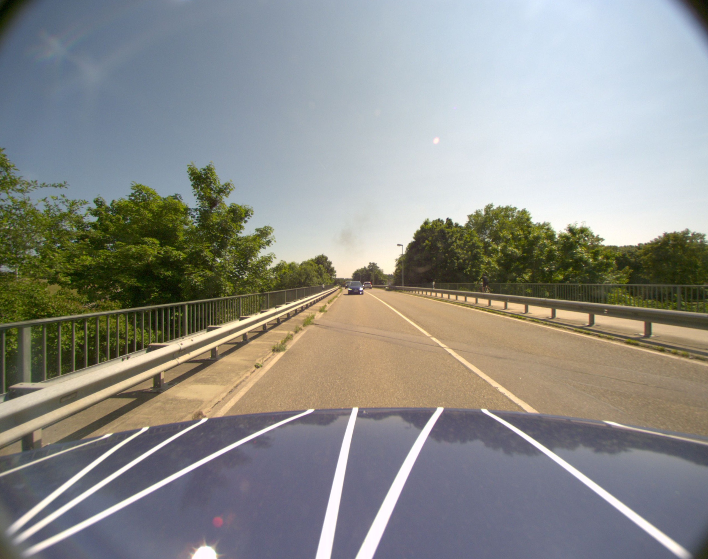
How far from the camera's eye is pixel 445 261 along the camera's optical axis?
36.0 metres

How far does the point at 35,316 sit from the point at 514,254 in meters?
24.1

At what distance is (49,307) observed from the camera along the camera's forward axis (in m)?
4.62

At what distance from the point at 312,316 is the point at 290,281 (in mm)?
38735

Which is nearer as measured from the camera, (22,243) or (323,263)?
(22,243)

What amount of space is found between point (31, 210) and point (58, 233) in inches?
16.0

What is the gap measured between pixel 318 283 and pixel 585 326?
44058 mm

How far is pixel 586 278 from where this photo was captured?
1764 cm

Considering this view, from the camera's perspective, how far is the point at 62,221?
13.2 feet

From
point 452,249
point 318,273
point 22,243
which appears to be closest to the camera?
point 22,243

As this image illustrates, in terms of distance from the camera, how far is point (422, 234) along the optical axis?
131 feet

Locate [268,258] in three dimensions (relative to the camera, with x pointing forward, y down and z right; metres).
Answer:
(10.38, -0.84, -3.54)

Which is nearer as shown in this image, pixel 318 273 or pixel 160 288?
pixel 160 288

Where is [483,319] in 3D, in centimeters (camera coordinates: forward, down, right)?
(920, 148, 476)

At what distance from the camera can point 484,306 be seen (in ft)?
40.9

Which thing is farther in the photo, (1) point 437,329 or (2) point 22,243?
(1) point 437,329

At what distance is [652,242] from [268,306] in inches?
2797

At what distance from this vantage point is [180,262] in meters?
9.00

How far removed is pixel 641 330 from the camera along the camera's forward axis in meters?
6.44

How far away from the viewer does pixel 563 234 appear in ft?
65.2

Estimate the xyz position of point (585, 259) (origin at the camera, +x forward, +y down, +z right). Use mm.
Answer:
(17525, -1381, 16280)

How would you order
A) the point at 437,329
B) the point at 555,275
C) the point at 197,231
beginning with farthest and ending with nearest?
the point at 555,275
the point at 197,231
the point at 437,329

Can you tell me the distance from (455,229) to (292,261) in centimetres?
3232
